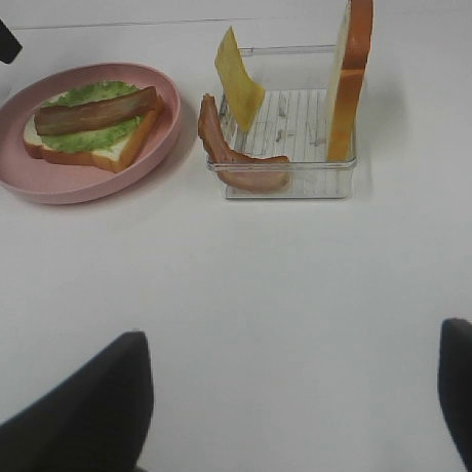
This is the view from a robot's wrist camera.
### In the wrist cam view, is the bread slice at 354,36 up or down from where the gripper points, and by how much? (in centimeters)
6.8 centimeters up.

### Report the distance the bread slice at 354,36 lies ahead of the fingertips along the gripper's heading. (in centimeters)
33.7 centimeters.

### Is the bread slice at 354,36 left or right of the gripper, and by how much? (in centimeters)
6.1 centimeters to the right.

